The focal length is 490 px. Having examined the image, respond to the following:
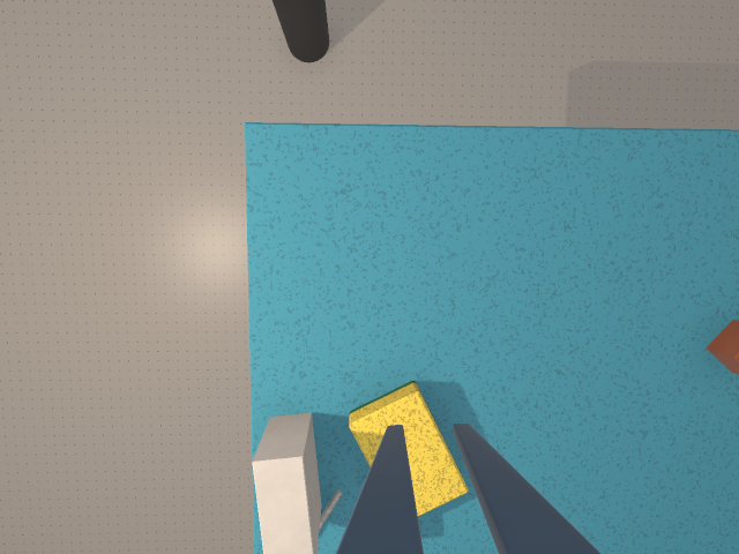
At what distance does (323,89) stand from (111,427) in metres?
0.90

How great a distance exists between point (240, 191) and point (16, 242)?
502 mm

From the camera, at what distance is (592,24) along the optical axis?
1.06 metres

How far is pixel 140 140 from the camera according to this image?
105.2cm

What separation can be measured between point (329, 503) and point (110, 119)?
95.0cm

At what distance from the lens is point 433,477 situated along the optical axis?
450mm

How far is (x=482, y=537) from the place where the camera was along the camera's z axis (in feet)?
1.62

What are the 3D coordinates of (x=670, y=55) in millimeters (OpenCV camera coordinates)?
(666, -490, 1078)

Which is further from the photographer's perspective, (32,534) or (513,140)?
(32,534)

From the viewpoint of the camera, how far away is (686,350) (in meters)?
0.48

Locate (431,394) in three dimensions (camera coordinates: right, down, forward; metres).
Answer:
(0.060, 0.114, 0.475)

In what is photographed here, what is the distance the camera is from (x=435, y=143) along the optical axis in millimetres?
448

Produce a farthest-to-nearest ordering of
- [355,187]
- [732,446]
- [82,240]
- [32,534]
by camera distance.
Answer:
[32,534], [82,240], [732,446], [355,187]

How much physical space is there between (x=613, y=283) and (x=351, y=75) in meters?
0.78

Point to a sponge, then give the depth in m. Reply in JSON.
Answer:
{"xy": [422, 443], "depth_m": 0.446}

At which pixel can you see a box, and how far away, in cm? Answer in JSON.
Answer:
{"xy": [288, 486], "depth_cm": 38.5}

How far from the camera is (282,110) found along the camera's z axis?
3.468ft

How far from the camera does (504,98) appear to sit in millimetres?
1074

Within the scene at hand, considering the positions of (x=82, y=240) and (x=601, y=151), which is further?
(x=82, y=240)
